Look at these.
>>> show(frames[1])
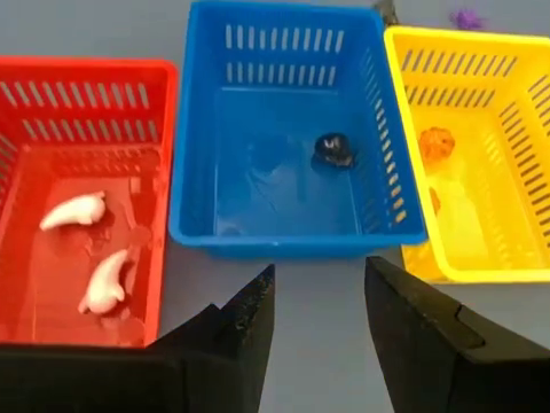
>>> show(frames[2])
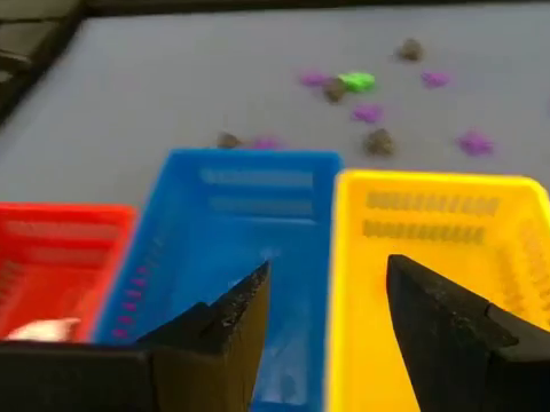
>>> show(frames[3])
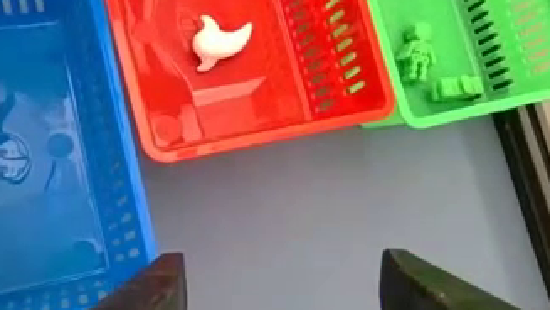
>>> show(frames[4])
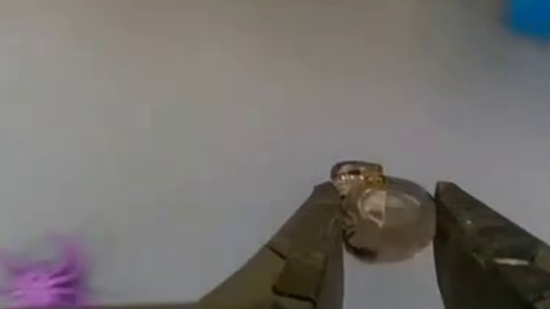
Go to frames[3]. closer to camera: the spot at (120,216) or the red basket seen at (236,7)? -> Looks like the spot at (120,216).
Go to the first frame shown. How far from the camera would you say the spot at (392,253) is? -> Roughly 21.4 cm from the viewpoint.
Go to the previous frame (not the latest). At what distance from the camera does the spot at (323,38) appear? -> The spot at (323,38) sits about 27.8 cm away.
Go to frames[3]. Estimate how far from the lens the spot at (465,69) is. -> Its depth is about 33.4 cm.
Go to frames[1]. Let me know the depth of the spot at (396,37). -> 21.7 cm, roughly.
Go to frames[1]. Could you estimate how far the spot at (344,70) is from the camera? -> It's roughly 25.3 cm from the lens.
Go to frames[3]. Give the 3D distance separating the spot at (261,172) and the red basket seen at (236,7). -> My estimate is 8.9 cm.
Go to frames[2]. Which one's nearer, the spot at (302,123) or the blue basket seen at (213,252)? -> The blue basket seen at (213,252) is closer.
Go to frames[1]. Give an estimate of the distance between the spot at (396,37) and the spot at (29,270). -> About 24.1 cm apart.
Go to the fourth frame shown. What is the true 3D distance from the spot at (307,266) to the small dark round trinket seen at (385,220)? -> They're about 3.5 cm apart.
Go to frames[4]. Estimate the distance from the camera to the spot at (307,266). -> About 7.0 cm.
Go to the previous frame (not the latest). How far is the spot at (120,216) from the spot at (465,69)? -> I get 22.2 cm.
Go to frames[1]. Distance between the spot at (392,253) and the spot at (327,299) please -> I'd say 4.8 cm.
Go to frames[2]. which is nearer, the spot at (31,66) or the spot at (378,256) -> Pretty sure it's the spot at (378,256).
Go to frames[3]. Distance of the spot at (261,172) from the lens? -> The depth is 27.6 cm.
